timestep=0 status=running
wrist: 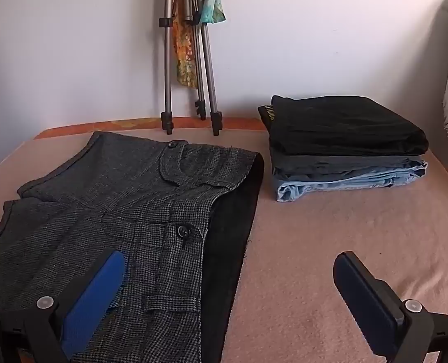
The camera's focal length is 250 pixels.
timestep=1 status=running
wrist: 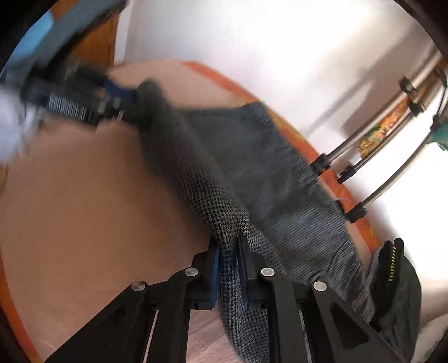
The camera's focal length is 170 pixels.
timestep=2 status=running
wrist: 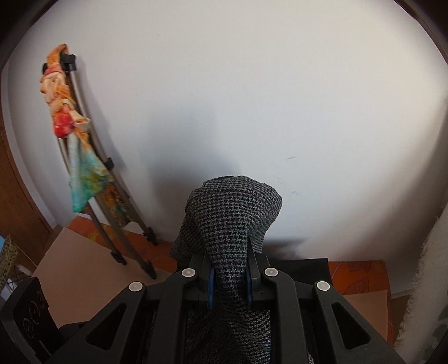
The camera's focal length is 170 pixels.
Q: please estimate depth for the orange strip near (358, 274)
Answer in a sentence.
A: The camera is separated from the orange strip near (358, 274) by 10.6in.
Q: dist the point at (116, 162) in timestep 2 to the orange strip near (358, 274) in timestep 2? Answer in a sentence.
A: The segment joining the point at (116, 162) in timestep 2 and the orange strip near (358, 274) in timestep 2 has a length of 21.0in.
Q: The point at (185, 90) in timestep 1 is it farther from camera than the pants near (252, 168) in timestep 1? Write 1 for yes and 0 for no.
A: 1
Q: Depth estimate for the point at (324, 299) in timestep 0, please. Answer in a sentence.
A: The point at (324, 299) in timestep 0 is at a depth of 9.0in.
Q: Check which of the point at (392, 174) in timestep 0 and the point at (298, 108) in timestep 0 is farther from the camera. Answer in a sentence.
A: Between the point at (298, 108) in timestep 0 and the point at (392, 174) in timestep 0, the one that lies farther from the camera is the point at (298, 108) in timestep 0.
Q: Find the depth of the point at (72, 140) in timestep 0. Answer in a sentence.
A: The camera is separated from the point at (72, 140) in timestep 0 by 22.9in.
